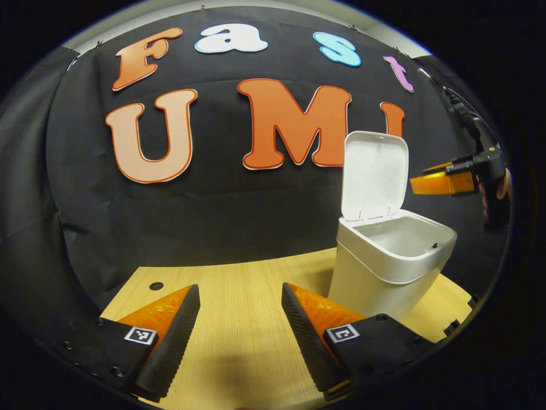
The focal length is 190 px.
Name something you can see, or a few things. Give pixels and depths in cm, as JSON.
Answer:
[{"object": "tabletop", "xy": [238, 285], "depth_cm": 55.3}]

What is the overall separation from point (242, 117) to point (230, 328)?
67.1 centimetres

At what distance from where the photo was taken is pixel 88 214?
0.372m

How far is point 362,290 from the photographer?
0.893 feet

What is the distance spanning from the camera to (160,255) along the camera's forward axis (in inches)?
22.92

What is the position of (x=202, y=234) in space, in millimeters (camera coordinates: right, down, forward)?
(-244, 120, 597)

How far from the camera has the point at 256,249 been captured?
666 mm

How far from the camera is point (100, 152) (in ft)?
1.280

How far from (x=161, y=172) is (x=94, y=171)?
10.60 inches

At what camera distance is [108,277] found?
1.417 ft

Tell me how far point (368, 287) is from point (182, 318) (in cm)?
29.5

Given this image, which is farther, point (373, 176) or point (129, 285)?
point (129, 285)

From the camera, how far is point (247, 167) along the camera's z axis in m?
0.546

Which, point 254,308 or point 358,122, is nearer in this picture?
point 254,308

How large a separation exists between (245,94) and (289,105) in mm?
141

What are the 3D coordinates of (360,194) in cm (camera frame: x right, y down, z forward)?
(19.6, -2.7, 37.4)

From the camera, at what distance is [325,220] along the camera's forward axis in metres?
0.674

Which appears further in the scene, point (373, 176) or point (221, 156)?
point (221, 156)
